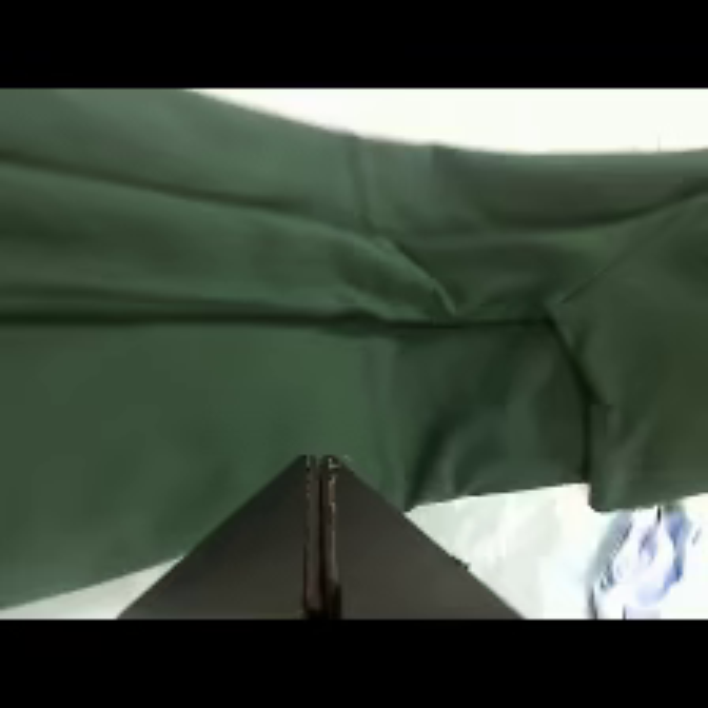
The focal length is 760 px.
### Of the spot at pixel (507, 579) and the spot at pixel (342, 143), which one is farther from the camera?
1: the spot at pixel (342, 143)
2: the spot at pixel (507, 579)
2: the spot at pixel (507, 579)

### Which is closest to the camera between the spot at pixel (589, 557) and the spot at pixel (286, 121)?
1: the spot at pixel (286, 121)
2: the spot at pixel (589, 557)
1: the spot at pixel (286, 121)

### The spot at pixel (342, 143) and the spot at pixel (589, 557): distance?
1: 78 centimeters
2: 43 centimeters
2: 43 centimeters

### Compare the spot at pixel (390, 140) with the spot at pixel (279, 172): which one is closer to the camera?
1: the spot at pixel (279, 172)
2: the spot at pixel (390, 140)
1: the spot at pixel (279, 172)

